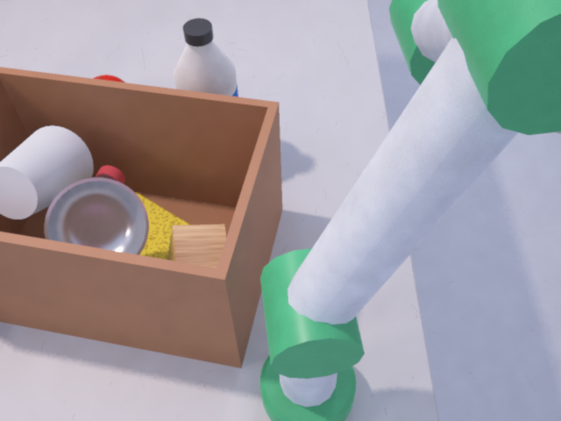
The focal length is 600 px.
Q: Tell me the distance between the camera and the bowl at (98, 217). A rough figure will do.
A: roughly 58 centimetres
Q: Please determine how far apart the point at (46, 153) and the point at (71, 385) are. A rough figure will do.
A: roughly 23 centimetres
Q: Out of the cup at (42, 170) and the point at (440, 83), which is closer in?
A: the point at (440, 83)
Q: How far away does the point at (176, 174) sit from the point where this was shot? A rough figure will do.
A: roughly 69 centimetres
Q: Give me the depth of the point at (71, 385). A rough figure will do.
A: roughly 59 centimetres
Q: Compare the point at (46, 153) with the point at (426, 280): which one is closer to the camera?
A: the point at (46, 153)
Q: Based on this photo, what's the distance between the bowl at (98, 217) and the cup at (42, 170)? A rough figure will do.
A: roughly 7 centimetres
